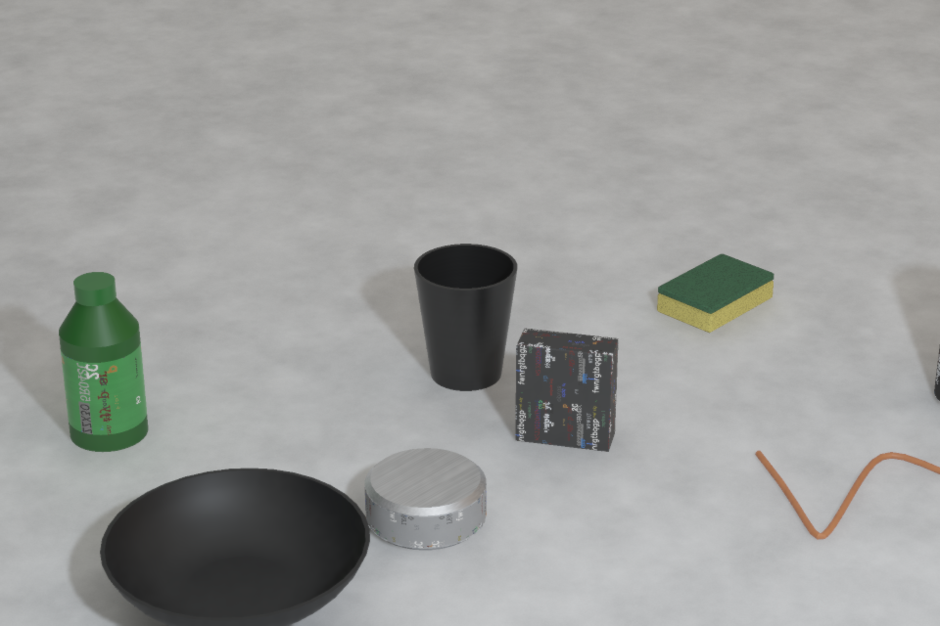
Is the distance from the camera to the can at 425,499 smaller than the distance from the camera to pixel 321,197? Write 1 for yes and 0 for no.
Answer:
1
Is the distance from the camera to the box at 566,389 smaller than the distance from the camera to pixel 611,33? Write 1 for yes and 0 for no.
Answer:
1
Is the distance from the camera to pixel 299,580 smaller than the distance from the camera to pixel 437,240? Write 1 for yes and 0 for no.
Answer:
1
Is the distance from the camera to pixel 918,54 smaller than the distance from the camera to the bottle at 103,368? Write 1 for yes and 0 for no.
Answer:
0
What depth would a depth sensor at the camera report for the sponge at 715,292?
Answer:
About 1.70 m from the camera.
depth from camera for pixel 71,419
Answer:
Estimated at 1.53 m.
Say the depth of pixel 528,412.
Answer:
The depth is 1.52 m.
